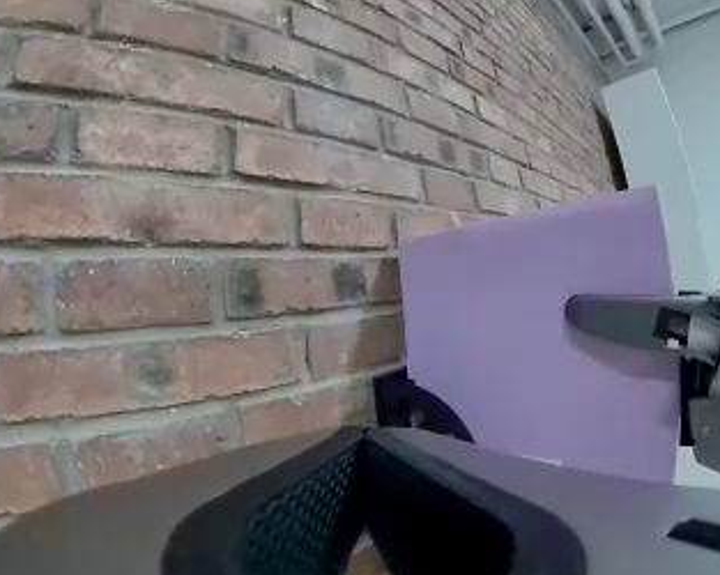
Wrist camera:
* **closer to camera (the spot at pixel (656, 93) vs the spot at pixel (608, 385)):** the spot at pixel (608, 385)
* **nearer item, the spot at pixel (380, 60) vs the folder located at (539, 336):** the folder located at (539, 336)
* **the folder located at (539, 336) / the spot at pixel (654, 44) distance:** 286 cm
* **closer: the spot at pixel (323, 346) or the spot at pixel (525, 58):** the spot at pixel (323, 346)
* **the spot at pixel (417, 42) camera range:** 46 cm
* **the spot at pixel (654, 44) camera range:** 159 cm
